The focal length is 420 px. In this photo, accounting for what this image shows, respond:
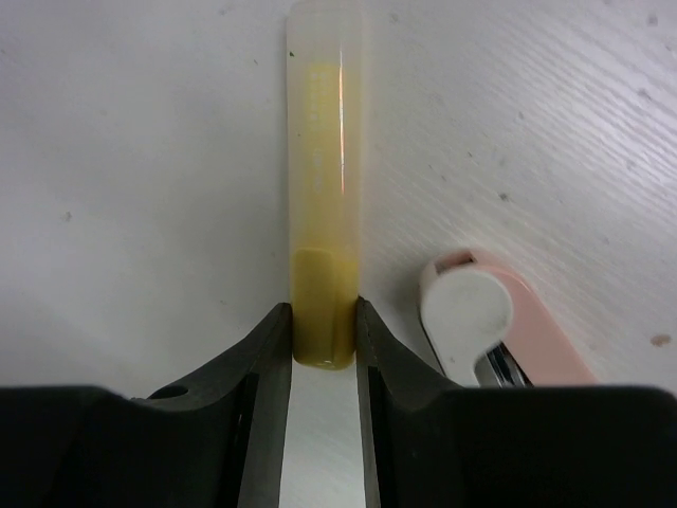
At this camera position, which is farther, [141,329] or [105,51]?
[141,329]

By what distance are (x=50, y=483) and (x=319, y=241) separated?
0.362 feet

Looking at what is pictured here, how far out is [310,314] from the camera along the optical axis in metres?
0.137

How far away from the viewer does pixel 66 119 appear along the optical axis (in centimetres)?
15.5

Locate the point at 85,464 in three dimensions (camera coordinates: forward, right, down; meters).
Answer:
(0.034, -0.021, 0.017)

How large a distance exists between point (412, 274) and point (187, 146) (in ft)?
0.302

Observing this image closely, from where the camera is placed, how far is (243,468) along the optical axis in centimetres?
6.9

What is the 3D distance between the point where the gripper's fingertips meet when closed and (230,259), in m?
0.041

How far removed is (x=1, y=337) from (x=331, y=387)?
0.489ft

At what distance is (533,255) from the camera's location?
138 mm

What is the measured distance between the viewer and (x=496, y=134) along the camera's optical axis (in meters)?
0.132

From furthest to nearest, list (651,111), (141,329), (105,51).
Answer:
(141,329) → (105,51) → (651,111)

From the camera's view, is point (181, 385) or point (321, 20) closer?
point (181, 385)

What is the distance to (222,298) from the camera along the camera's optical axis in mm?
161

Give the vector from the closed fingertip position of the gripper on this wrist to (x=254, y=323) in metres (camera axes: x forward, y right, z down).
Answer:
(0.012, -0.028, 0.006)

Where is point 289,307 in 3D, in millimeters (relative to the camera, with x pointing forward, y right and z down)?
(136, -17, 16)

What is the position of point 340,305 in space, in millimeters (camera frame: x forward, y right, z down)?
(137, 0, 16)

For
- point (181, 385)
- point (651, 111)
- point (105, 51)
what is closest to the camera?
point (181, 385)

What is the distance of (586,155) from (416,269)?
0.210ft

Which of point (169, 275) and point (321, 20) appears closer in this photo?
point (321, 20)

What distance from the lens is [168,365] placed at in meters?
0.172

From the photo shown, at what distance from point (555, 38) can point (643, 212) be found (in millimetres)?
60

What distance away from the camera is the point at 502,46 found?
126 mm

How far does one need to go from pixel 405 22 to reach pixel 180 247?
111 mm

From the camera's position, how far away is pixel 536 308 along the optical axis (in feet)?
0.393

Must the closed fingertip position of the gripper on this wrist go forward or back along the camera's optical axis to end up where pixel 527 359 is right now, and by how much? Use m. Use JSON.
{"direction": "back", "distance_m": 0.027}

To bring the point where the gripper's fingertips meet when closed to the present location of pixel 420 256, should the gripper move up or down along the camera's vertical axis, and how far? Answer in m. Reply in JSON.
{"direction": "up", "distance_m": 0.019}
